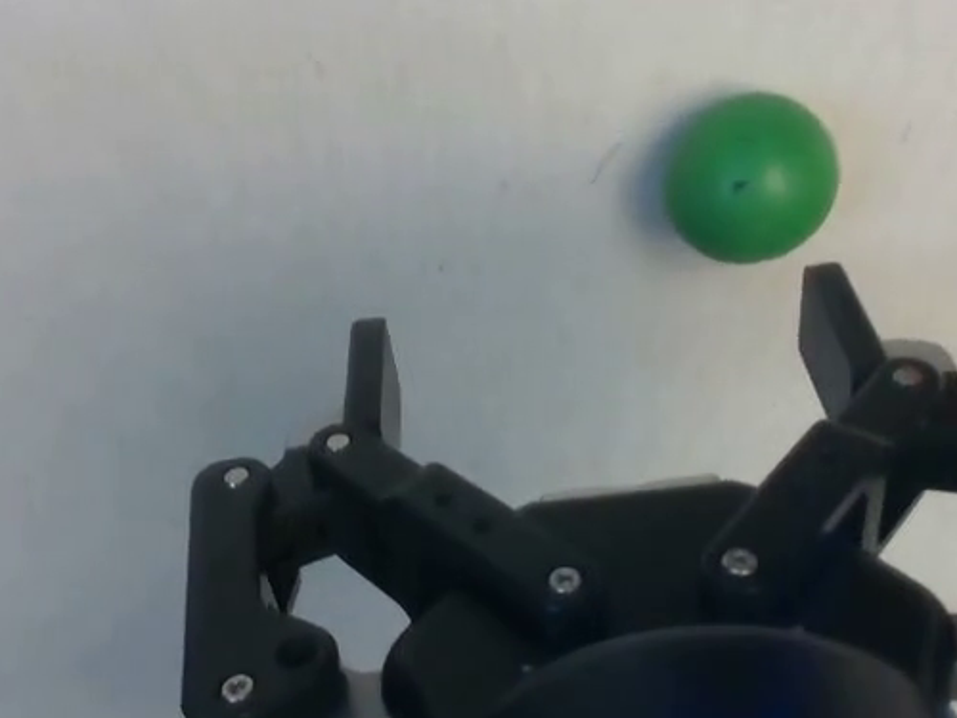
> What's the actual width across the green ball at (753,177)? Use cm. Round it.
Roughly 4 cm
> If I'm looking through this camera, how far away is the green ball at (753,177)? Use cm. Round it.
Roughly 29 cm
